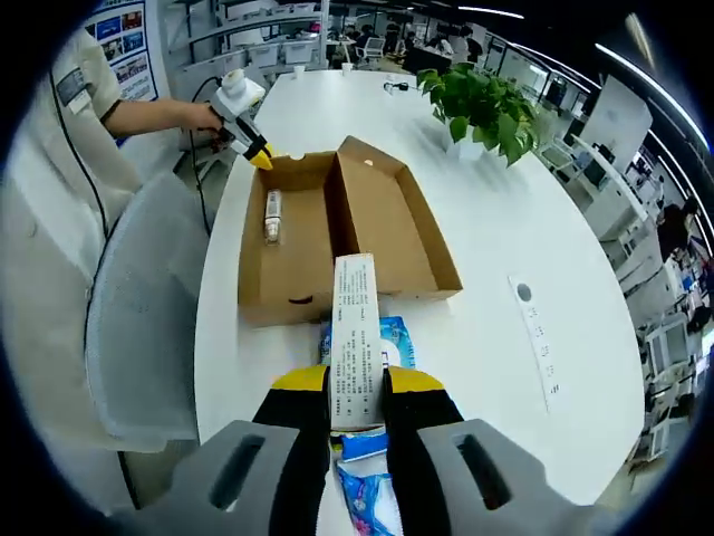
Would moving the gripper leftward in the image take it from the blue packet at (393, 341) toward the white tube?
yes

With a barrier placed midway between the white tube and the blue packet at (393, 341), which side of it in the image, right or left, would the arm reach to grab the white tube?
left

